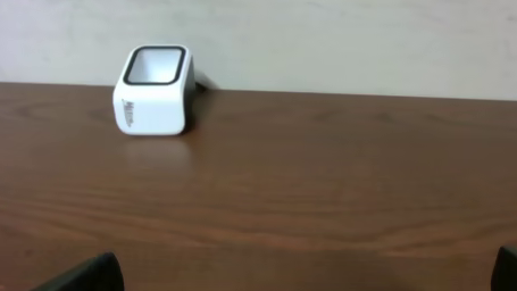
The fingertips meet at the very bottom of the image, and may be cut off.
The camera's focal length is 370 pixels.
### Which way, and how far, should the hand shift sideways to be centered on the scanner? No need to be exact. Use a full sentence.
The lateral shift required before the jaws line up with the scanner is 0.19m to the left.

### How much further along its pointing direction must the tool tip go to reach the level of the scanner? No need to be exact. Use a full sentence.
Moving straight along its axis, the tool tip reaches the level of the scanner after 0.37m.

